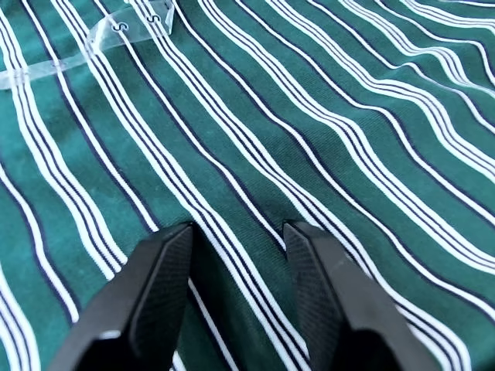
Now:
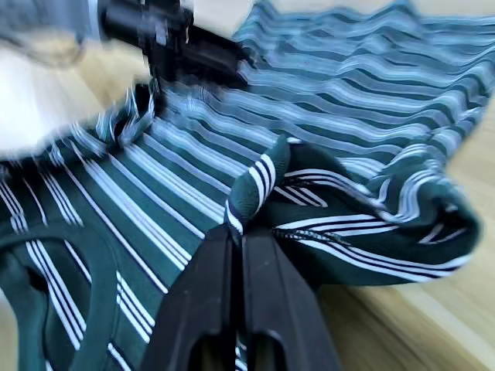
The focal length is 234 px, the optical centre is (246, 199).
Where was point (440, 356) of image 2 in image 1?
out of view
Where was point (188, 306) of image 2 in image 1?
on the gripper
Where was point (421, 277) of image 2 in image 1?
out of view
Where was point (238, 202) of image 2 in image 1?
moved
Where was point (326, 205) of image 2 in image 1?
moved
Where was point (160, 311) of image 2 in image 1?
on the gripper
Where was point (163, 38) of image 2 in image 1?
out of view
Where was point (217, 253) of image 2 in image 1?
on the gripper
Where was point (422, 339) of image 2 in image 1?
out of view
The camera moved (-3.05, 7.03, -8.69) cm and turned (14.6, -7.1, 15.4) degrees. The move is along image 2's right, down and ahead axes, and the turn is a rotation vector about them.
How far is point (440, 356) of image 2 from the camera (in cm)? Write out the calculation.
Match in image 1: out of view, so can't triangulate
Depth by eye ≈ 9.5 cm
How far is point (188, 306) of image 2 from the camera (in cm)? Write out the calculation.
Match in image 1: it moves with the camera, so can't triangulate
Depth by eye ≈ 6.0 cm
